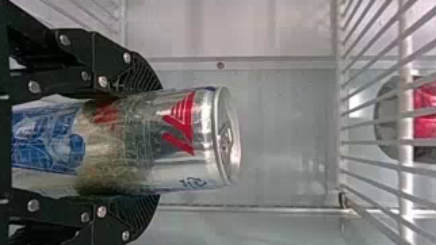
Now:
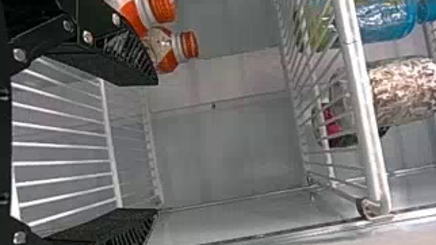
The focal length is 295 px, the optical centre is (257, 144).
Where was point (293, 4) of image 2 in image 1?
out of view
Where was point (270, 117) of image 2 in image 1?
[299, 94]
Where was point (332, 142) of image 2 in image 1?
[411, 151]
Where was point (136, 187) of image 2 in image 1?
hidden
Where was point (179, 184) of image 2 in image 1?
hidden
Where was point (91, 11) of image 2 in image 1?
moved
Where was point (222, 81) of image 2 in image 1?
[238, 30]
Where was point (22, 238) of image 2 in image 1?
on the gripper
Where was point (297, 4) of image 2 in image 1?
out of view
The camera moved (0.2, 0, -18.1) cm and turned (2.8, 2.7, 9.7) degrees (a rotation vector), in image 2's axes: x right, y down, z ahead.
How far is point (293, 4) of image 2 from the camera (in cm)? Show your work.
Same point in image 1: out of view, so can't triangulate
Depth by eye ≈ 42.4 cm
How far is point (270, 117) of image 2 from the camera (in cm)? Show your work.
Same point in image 1: (299, 94)
Lens distortion: small
Corrected for the turn = (299, 94) rotated by (-2.8, -2.7, -9.7) degrees = (277, 104)
Parallax in y = 104 − 117 = -13 px
Pixels from centre = 104 − 144 = -40 px
Depth = (focal length × move down − pixels from centre × move ahead) / parallax = (295 × 0 − (-40) × (-18.1)) / (-13) = (0 − 724) / (-13) = -724 / (-13) = 55.7 cm
